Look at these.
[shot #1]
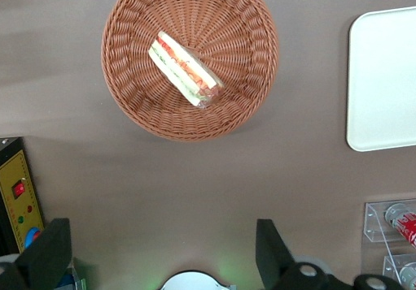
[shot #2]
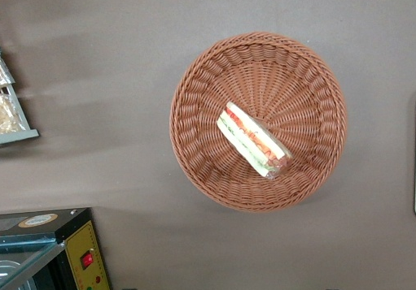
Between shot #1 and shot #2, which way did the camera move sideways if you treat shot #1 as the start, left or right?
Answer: Left
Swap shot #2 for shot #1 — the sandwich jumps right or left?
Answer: Left
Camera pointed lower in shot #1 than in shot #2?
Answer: Yes
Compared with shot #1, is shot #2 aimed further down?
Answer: No
